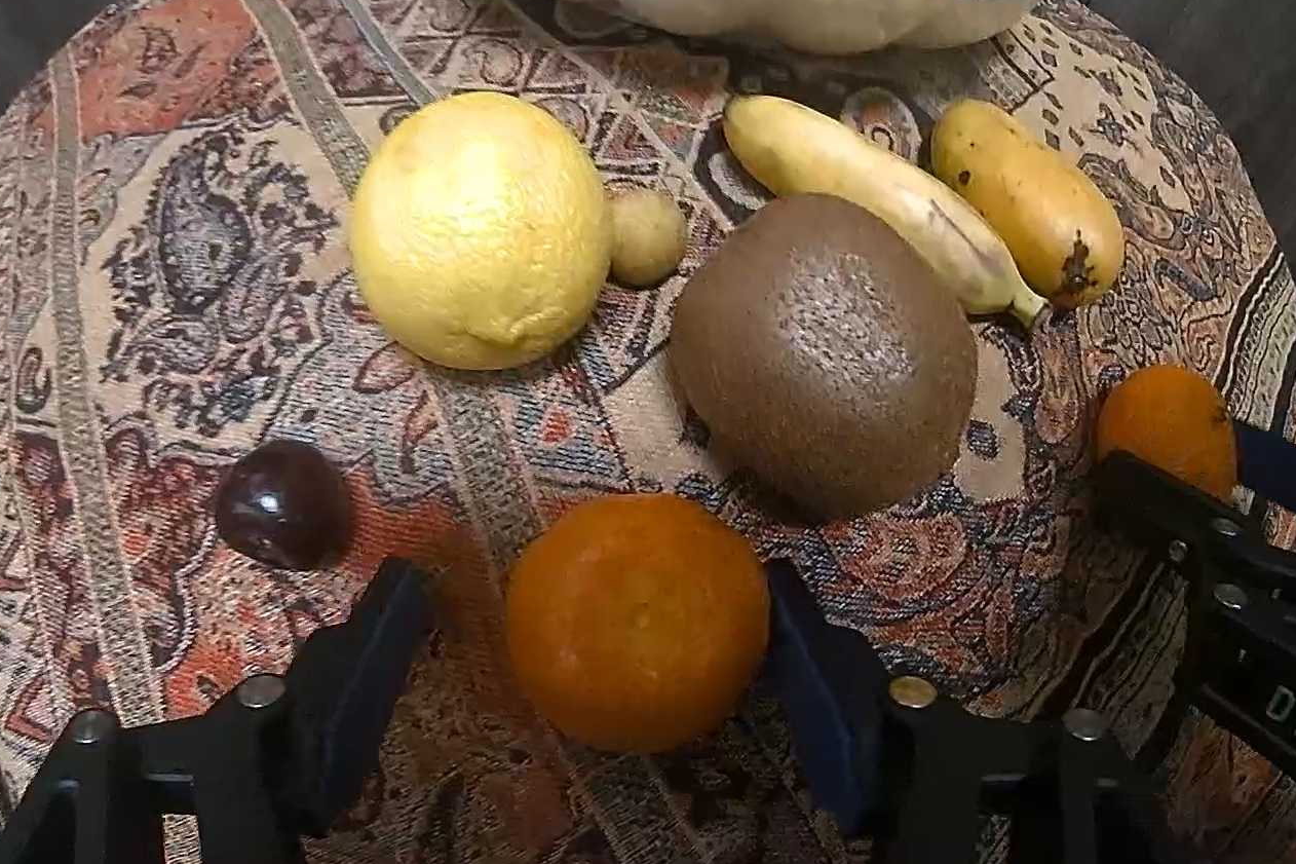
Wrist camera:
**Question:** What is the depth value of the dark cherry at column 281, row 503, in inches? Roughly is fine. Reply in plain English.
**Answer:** Relative to the camera, the dark cherry at column 281, row 503 sits at a depth of 4 inches.

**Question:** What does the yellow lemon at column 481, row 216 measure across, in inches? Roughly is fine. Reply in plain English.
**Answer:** For the yellow lemon at column 481, row 216, the width is 2 inches.

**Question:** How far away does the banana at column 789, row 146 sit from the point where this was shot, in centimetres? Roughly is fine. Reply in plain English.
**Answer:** The camera is separated from the banana at column 789, row 146 by 15 centimetres.

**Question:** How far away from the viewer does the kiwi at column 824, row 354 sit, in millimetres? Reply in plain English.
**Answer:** The camera is separated from the kiwi at column 824, row 354 by 99 millimetres.

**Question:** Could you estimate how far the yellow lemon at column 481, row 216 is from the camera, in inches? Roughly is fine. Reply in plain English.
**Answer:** The camera is separated from the yellow lemon at column 481, row 216 by 4 inches.

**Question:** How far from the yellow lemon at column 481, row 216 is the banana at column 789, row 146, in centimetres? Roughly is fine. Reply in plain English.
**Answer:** Taking depth into account, the banana at column 789, row 146 and the yellow lemon at column 481, row 216 are 9 centimetres apart.

